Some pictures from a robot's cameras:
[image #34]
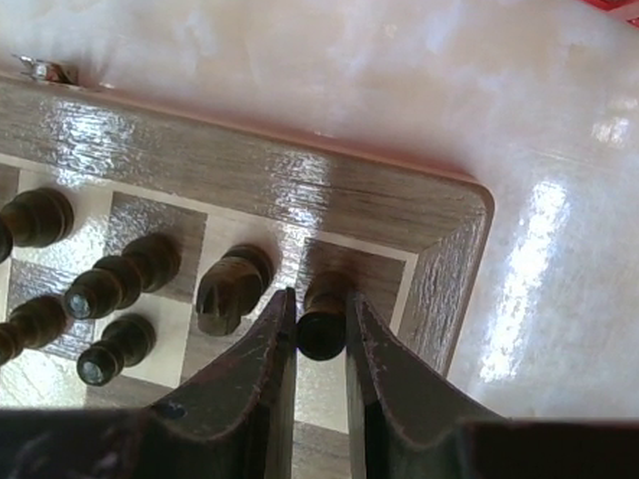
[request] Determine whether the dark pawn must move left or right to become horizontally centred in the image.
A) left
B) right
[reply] B
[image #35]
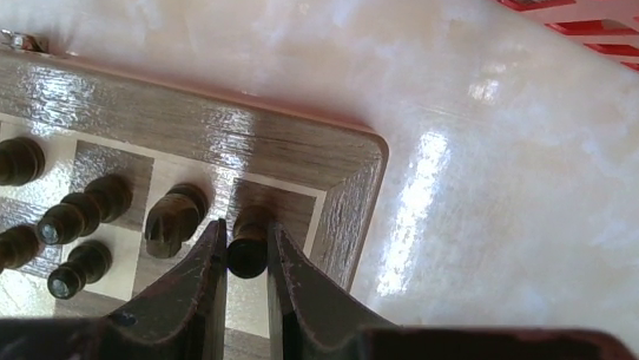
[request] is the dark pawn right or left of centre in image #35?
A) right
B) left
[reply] B
